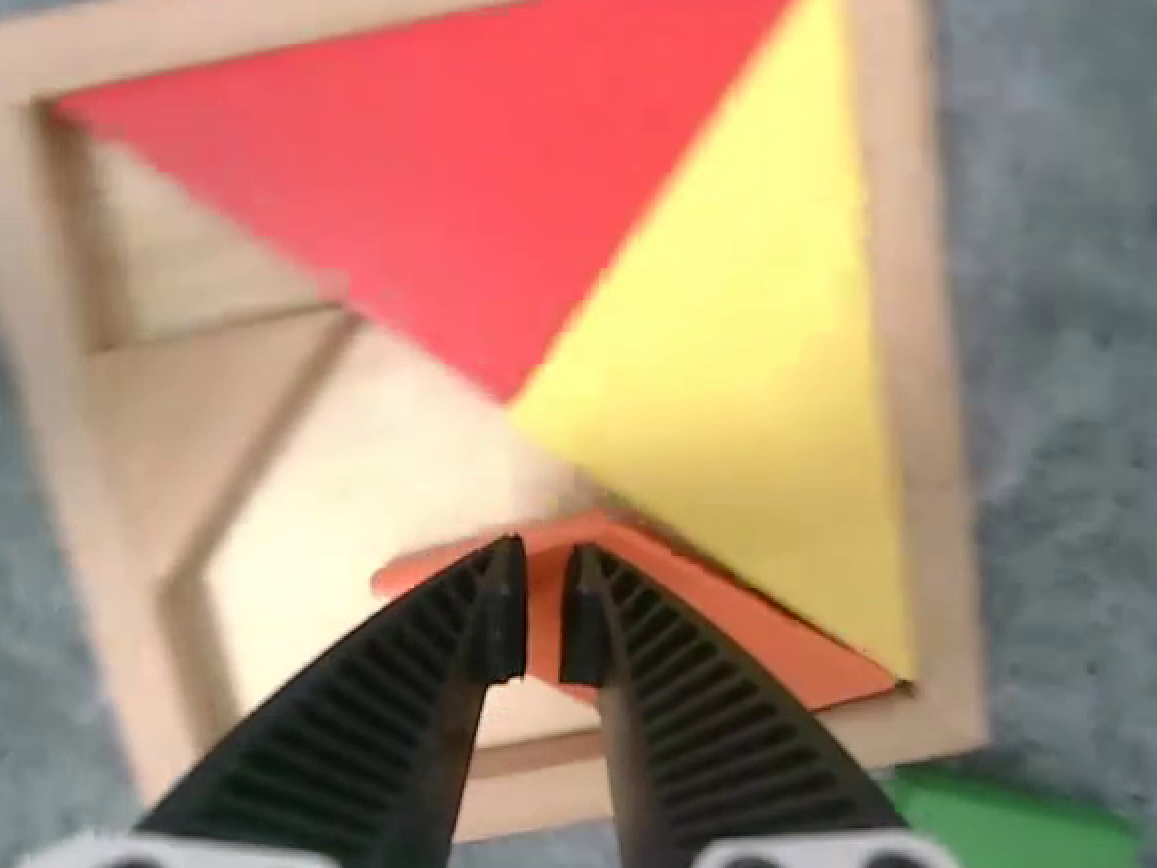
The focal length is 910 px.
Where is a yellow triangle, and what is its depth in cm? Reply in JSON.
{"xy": [709, 387], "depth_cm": 11.7}
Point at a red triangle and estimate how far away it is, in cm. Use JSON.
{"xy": [457, 167], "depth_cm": 11.3}
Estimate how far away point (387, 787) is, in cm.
8.3
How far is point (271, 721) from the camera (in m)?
0.088
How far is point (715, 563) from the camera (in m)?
0.123
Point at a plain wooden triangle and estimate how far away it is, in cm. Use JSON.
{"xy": [195, 409], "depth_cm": 12.4}
